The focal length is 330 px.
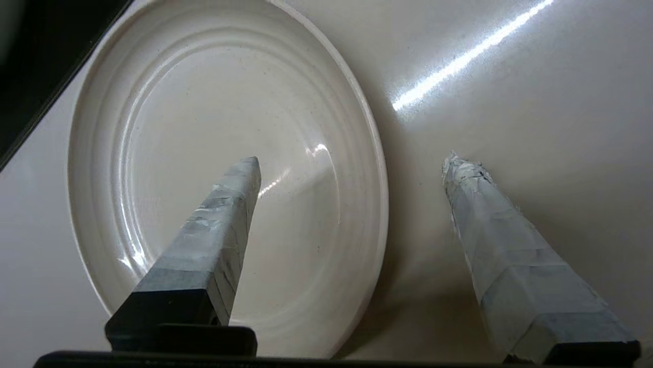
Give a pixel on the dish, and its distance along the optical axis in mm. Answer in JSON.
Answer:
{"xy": [214, 153], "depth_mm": 185}

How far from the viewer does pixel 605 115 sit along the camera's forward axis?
12.0 centimetres

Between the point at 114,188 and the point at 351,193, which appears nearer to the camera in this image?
the point at 351,193

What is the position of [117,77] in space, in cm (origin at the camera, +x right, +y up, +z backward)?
(-12.3, 6.2, -19.0)

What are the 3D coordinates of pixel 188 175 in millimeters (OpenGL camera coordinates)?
(-82, 5, -193)

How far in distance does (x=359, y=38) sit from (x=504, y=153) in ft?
0.27

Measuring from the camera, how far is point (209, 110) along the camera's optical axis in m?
0.18

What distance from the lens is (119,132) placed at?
7.91 inches

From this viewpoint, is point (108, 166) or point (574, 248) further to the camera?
point (108, 166)

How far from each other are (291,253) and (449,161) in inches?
3.56

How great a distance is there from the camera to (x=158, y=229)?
20.4cm

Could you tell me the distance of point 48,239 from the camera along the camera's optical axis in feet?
0.83

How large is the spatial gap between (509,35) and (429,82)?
34 millimetres

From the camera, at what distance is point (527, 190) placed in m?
0.13

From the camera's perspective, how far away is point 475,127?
0.14m

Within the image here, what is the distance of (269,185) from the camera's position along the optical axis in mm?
174

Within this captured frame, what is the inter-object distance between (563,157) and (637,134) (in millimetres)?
23
